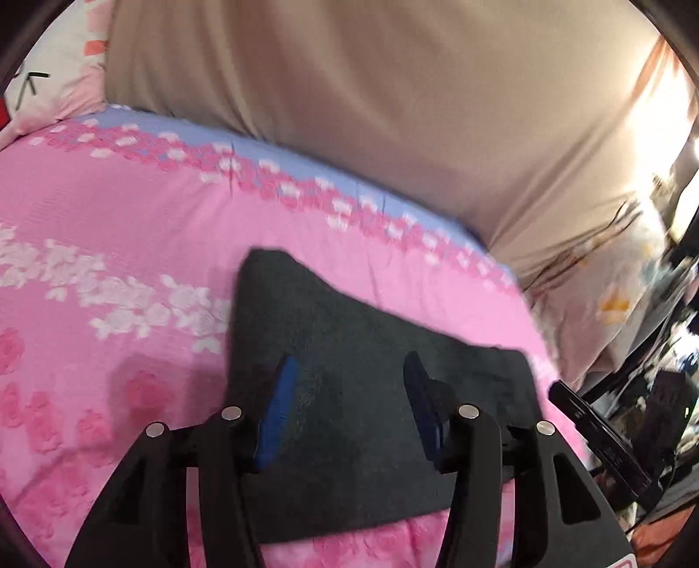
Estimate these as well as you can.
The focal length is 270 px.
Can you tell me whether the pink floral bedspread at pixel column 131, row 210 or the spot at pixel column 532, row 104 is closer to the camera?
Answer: The pink floral bedspread at pixel column 131, row 210 sits closer.
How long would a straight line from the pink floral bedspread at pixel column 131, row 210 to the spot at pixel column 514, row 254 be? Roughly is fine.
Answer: approx 84 centimetres
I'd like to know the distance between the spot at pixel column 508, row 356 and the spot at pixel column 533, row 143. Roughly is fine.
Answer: approx 44 centimetres
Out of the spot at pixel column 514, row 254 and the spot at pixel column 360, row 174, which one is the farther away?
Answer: The spot at pixel column 514, row 254 is more distant.
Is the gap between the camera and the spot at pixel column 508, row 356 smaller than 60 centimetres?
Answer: Yes
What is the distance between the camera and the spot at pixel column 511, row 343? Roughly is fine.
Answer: Roughly 45 centimetres.
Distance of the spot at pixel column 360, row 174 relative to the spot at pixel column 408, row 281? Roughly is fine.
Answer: About 27 centimetres.
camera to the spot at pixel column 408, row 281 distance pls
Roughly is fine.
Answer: It's 38 centimetres away.
